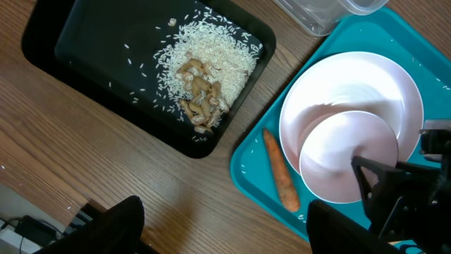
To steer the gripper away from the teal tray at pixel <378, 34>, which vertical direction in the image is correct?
Down

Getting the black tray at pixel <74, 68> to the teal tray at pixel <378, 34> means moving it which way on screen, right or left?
Right

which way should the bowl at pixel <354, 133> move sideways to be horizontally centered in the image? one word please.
Left

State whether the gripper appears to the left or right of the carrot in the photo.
Left

